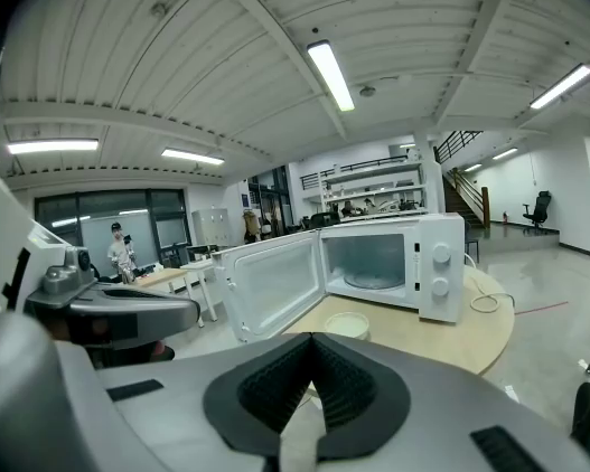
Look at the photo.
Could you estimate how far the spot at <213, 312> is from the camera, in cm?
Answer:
208.5cm
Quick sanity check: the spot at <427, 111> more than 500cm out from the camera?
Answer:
No
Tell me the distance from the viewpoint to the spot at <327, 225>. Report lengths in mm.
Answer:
1559mm
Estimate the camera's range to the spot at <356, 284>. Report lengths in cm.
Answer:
54.2cm
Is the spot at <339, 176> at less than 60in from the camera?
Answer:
No
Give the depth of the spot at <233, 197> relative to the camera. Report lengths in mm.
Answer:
5290mm
